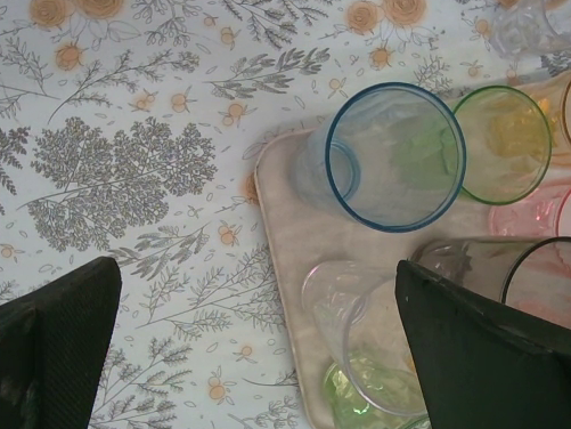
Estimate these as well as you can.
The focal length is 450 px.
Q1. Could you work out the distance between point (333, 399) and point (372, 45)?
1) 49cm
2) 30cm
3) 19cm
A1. 2) 30cm

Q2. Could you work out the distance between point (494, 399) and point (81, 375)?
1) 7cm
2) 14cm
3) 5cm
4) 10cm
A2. 4) 10cm

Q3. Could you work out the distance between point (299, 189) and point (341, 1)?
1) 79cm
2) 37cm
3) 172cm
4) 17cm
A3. 4) 17cm

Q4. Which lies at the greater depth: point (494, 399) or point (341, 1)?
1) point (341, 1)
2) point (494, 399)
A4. 1) point (341, 1)

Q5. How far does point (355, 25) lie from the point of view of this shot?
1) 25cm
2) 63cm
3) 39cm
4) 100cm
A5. 3) 39cm

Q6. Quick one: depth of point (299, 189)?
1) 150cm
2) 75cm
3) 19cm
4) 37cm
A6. 4) 37cm

